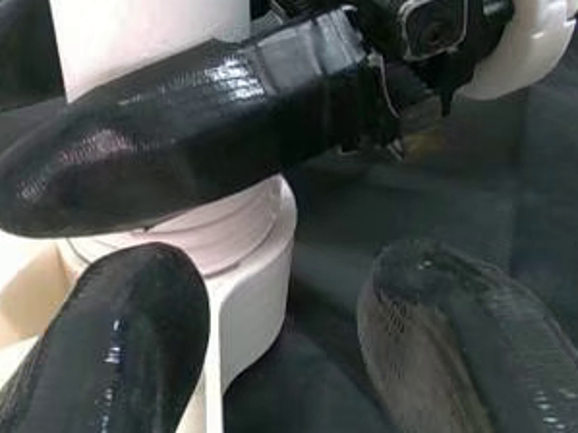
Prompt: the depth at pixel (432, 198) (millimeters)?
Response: 292 millimeters.

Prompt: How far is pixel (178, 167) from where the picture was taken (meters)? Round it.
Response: Close to 0.13 meters.

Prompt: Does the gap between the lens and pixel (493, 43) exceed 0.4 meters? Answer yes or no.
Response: no

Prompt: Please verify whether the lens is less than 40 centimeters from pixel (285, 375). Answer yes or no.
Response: yes

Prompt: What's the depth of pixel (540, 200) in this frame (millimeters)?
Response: About 292 millimeters from the camera.

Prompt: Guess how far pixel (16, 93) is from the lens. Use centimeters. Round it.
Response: Roughly 20 centimeters.

